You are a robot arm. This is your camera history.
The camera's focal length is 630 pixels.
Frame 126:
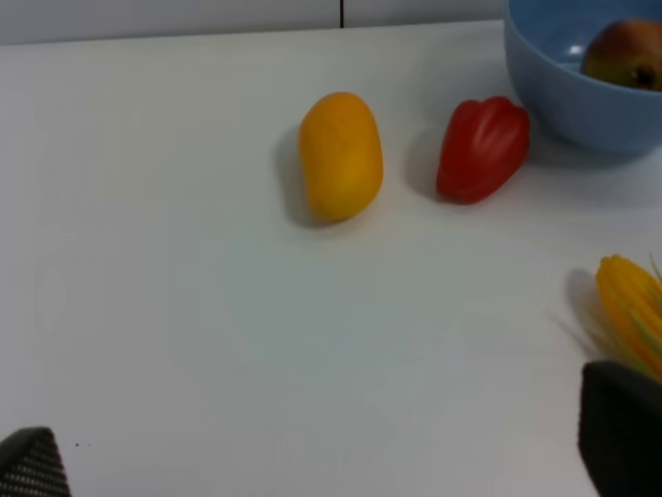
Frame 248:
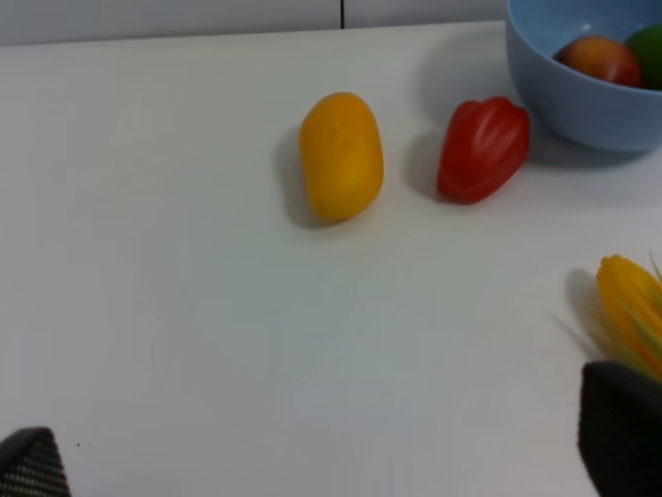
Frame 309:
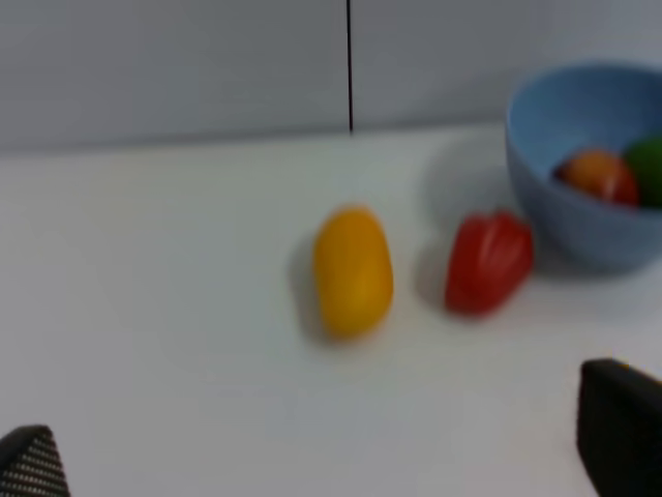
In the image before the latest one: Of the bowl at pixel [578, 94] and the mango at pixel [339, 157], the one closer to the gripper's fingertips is the mango.
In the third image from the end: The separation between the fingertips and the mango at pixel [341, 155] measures 11.3 inches.
